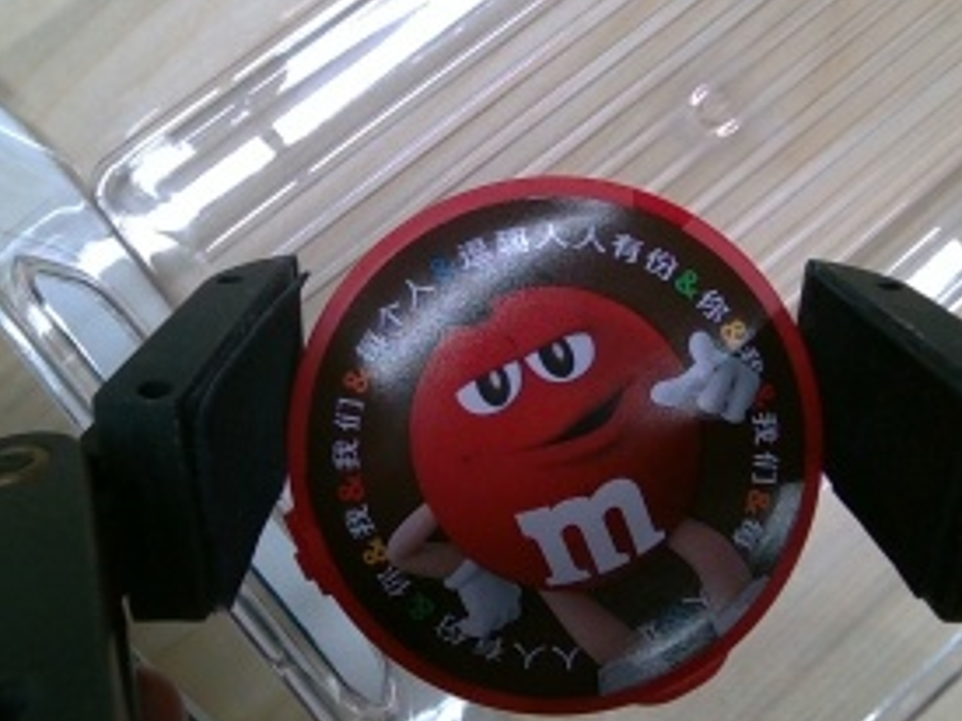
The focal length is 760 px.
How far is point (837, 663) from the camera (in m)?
0.176
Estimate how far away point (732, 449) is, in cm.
7.6
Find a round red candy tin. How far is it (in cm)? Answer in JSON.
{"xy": [554, 421], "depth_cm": 7.5}
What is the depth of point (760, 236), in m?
0.181
